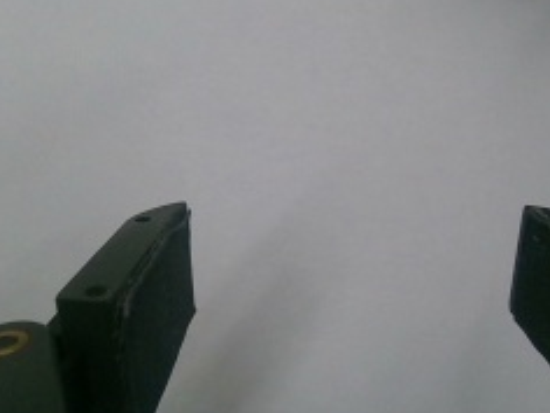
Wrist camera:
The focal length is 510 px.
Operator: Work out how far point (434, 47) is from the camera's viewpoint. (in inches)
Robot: about 9.4 inches
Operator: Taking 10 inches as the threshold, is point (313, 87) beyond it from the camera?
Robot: no
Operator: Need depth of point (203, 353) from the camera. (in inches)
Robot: about 5.8 inches
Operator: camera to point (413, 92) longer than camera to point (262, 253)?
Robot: yes
